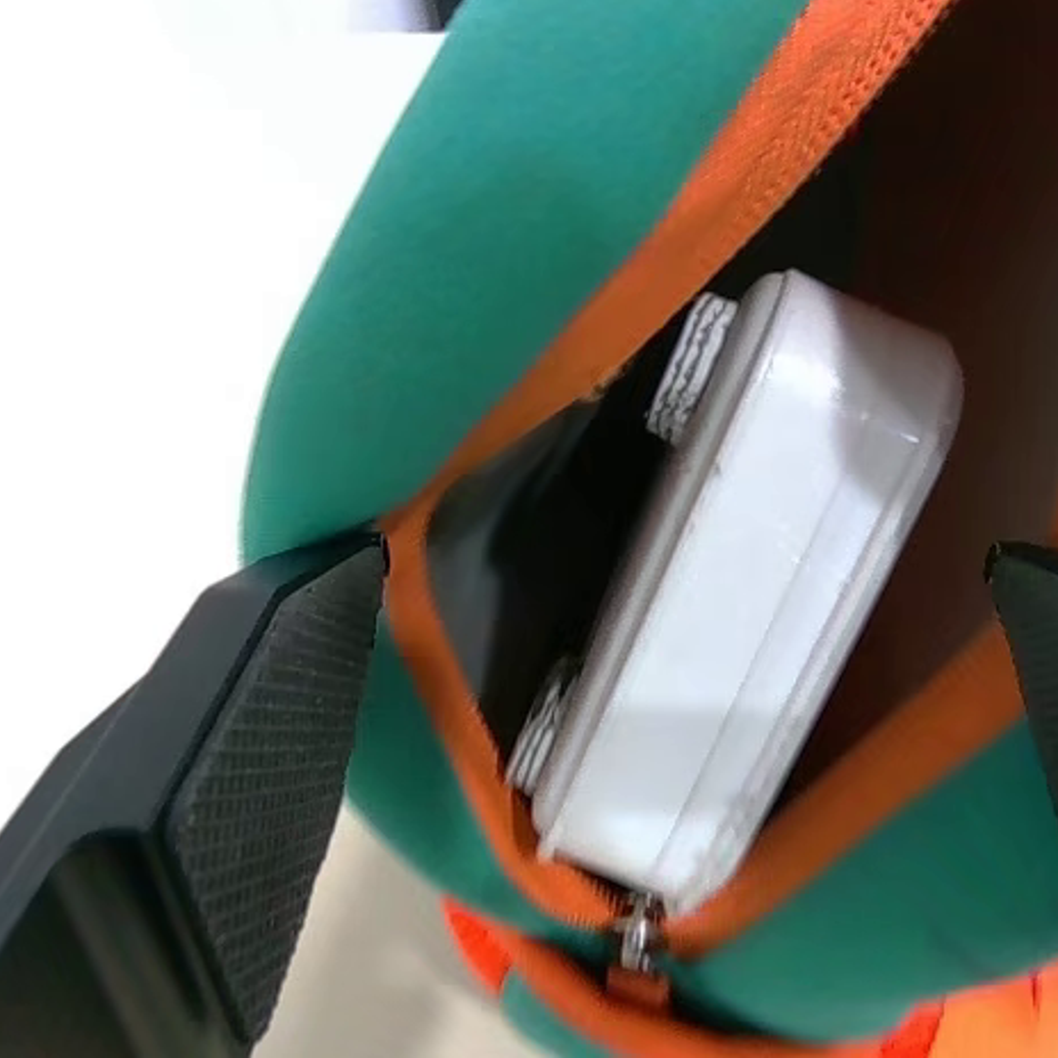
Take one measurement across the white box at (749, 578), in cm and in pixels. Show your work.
True span ~ 7.8 cm
Edge pixels: (611, 878), (874, 311)
Span in pixels = sqrt((874 - 611)**2 + (878 - 311)**2) = 625 px
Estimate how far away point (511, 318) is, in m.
0.082
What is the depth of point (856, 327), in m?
0.098
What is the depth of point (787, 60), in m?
0.073
